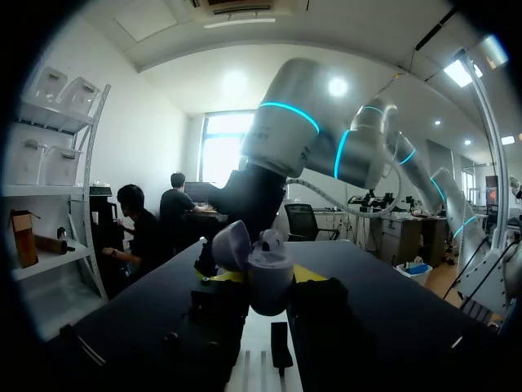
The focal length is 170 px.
Q: Work out how far the spot at pixel <262, 339> is from the camera's viewpoint.
A: 18 centimetres
Q: Work out how far the case seen at <269, 276> is from the camera's viewpoint.
A: 8 centimetres
Q: Work out how far the spot at pixel <345, 71> is from the camera's viewpoint.
A: 167 centimetres
Q: Work out how far the spot at pixel <204, 174> is from the camera's viewpoint.
A: 312 centimetres
Q: Work out how far the spot at pixel <340, 236> is from the camera's viewpoint.
A: 252 centimetres
Q: Work out how far the spot at pixel <392, 249> is from the camera's viewpoint.
A: 148 centimetres
